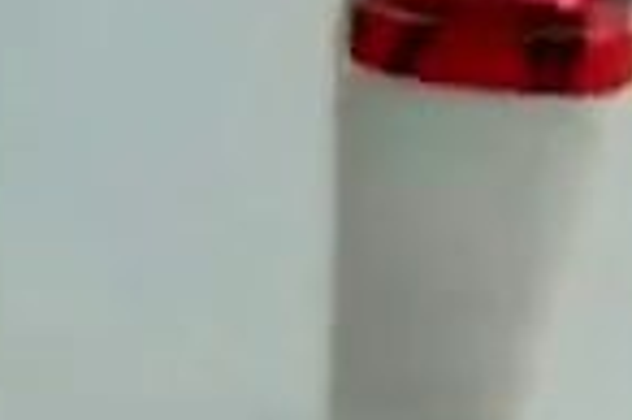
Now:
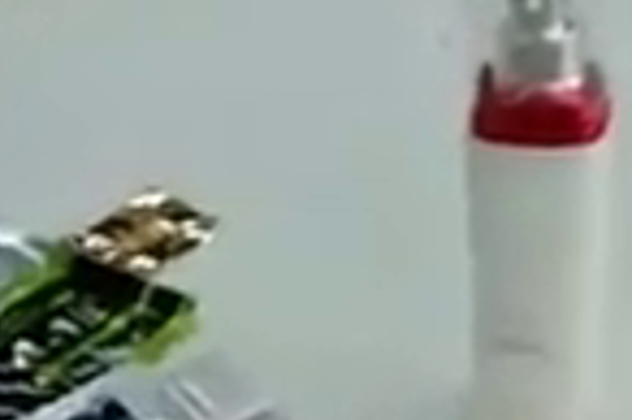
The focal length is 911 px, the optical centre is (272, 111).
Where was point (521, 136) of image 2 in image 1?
[443, 67]
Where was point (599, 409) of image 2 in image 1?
out of view
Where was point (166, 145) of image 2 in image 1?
out of view
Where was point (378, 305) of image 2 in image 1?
[169, 272]
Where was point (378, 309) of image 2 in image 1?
[168, 280]
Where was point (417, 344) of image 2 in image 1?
[227, 344]
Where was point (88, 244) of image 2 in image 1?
out of view
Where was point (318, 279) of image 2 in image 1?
[82, 224]
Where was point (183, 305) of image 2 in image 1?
out of view
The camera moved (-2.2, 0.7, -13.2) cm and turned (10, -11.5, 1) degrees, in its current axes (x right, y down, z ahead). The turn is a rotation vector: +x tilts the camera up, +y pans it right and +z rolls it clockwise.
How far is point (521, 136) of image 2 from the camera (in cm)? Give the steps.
Match in image 1: (443, 67)
Lens distortion: too large to triangulate
Depth ≈ 23.0 cm
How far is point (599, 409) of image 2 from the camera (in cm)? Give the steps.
Match in image 1: out of view, so can't triangulate
Depth ≈ 29.3 cm
